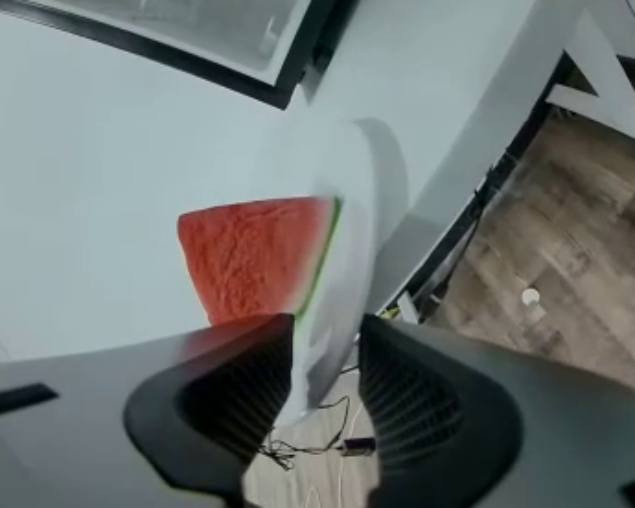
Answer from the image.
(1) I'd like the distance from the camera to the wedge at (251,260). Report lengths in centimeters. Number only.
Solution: 13.7
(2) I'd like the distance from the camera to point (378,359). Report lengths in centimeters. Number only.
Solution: 10.7
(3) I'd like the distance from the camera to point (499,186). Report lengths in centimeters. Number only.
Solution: 80.6
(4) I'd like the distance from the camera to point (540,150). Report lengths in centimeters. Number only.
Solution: 66.8
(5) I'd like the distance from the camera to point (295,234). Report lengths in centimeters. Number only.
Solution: 13.2
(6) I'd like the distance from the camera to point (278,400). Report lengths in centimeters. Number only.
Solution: 11.8
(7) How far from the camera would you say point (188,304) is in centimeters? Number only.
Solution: 107.9
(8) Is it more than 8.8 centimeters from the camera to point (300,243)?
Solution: yep
